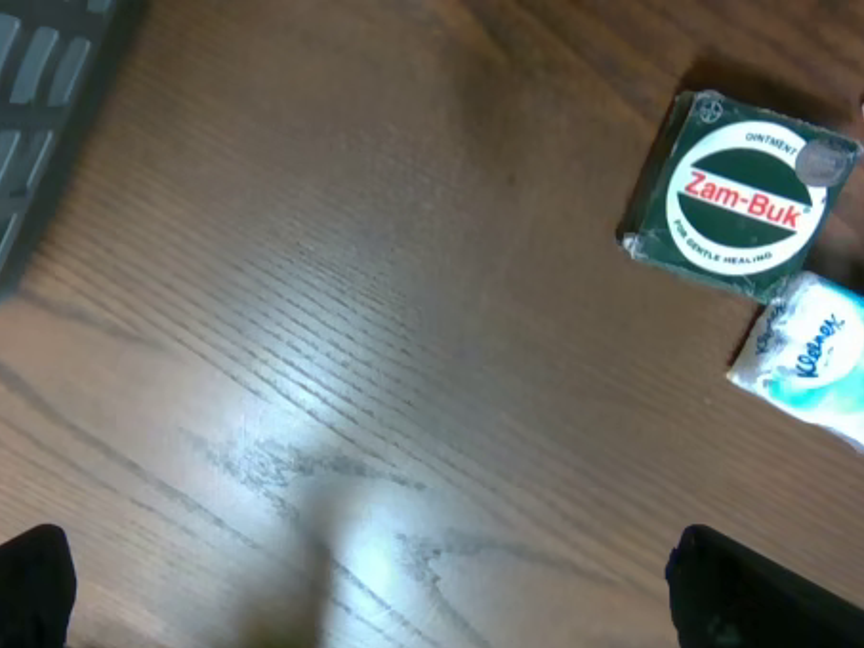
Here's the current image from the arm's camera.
Hey, can you tell me if the dark green Zam-Buk tin seen at (x=748, y=170) is wider than 3.6 centimetres? Yes or no?

Yes

To be centred horizontally in the shot, must the dark green Zam-Buk tin seen at (x=748, y=170) move to the right or to the left?

Left

As the frame is displayed, does the dark green Zam-Buk tin seen at (x=748, y=170) sit down or up from the light blue packet?

Up

